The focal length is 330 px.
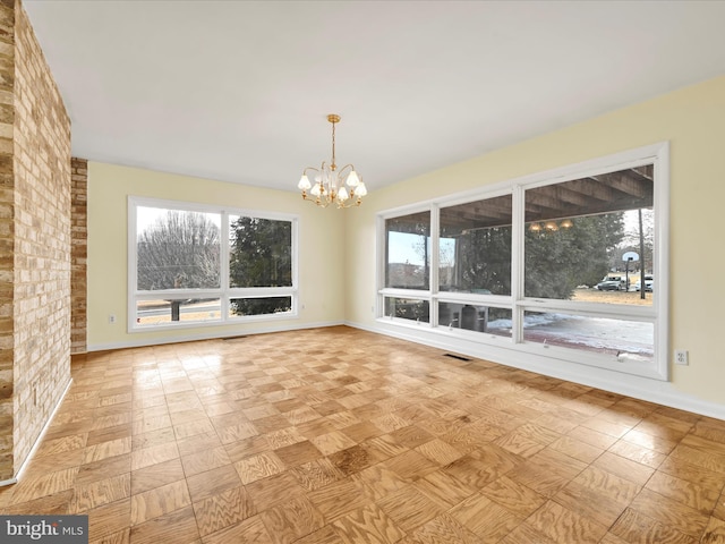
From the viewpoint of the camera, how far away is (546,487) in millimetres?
1736

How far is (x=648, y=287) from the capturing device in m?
2.98

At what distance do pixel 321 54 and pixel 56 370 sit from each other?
3.30m

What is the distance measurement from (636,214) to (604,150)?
69 centimetres

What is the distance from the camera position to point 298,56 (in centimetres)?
229

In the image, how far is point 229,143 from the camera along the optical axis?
3.88m

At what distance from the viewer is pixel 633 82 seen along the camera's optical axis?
261cm

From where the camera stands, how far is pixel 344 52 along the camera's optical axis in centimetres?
226

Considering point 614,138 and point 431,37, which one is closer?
point 431,37

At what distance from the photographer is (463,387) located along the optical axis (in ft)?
10.6

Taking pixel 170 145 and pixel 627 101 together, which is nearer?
pixel 627 101

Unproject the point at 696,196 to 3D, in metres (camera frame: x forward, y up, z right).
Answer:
(2.65, 0.61, 2.72)

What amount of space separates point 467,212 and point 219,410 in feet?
12.7

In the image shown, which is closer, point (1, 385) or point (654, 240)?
point (1, 385)

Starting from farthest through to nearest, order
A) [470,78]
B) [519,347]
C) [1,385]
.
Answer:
1. [519,347]
2. [470,78]
3. [1,385]

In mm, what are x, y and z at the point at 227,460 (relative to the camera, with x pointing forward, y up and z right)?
(1974, -1145, -822)

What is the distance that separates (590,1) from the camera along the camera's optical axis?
1.84 metres

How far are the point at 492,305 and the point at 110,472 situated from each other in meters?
4.01

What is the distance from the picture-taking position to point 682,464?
1.94 metres

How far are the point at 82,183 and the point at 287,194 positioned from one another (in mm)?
2991

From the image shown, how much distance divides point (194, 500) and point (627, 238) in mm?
3988

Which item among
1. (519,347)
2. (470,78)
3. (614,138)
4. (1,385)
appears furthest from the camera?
(519,347)

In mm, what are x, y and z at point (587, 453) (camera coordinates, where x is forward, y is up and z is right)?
(2061, -1152, 1425)
